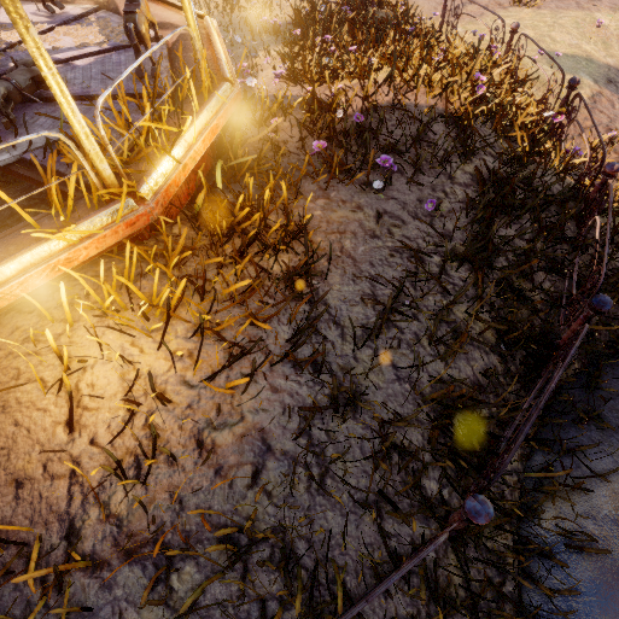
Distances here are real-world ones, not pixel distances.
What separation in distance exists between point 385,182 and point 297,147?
4.59 ft

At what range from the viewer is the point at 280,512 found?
8.48 ft

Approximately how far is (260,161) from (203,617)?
15.6 feet

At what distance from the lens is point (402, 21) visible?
8145 millimetres

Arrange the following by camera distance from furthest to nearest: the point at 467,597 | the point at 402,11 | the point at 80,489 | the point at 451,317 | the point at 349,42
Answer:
the point at 402,11 > the point at 349,42 > the point at 451,317 > the point at 467,597 > the point at 80,489

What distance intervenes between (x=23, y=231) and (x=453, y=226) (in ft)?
13.1

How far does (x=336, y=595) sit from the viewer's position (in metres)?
2.53

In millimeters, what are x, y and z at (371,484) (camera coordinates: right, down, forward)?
(435, 1219, 2639)

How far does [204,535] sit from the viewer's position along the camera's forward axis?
8.14 feet

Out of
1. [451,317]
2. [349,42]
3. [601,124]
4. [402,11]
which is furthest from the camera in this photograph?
[402,11]

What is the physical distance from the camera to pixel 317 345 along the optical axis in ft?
11.1

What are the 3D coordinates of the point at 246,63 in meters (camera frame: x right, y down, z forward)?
(-1.29, -5.17, 8.34)

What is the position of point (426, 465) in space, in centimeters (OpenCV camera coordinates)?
(87, 115, 277)

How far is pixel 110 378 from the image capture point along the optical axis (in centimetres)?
286

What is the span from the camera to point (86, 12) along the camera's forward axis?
619cm

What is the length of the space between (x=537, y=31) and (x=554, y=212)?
21.2ft

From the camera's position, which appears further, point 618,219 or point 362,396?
point 618,219

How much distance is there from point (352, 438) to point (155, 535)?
1388mm

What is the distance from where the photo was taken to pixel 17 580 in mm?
1982

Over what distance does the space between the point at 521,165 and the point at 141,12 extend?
191 inches

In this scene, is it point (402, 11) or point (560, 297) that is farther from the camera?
point (402, 11)

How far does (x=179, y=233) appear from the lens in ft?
12.8

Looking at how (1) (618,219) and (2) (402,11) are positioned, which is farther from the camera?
(2) (402,11)
